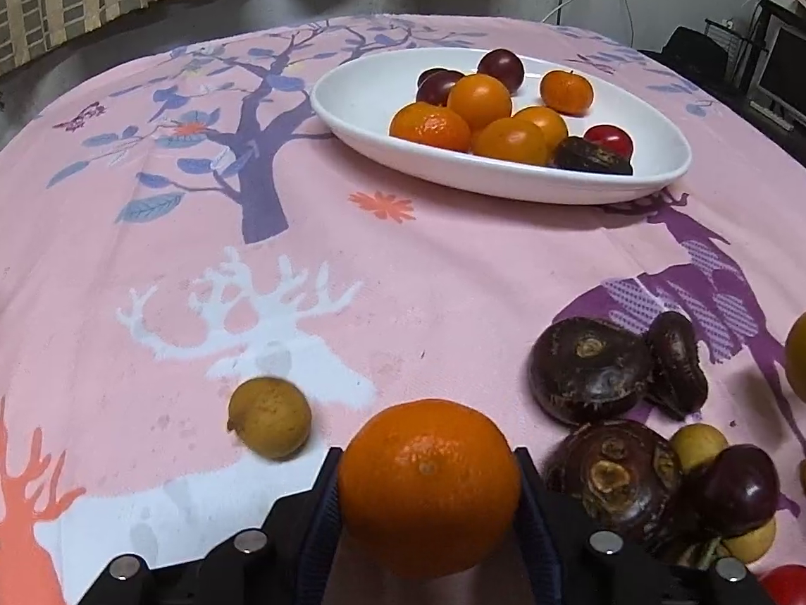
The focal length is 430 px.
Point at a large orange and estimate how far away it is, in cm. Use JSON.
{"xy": [426, 476], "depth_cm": 9.1}
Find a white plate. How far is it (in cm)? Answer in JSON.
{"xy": [356, 97], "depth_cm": 26.3}
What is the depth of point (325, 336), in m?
0.154
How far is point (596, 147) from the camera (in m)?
0.192
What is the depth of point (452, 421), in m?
0.100
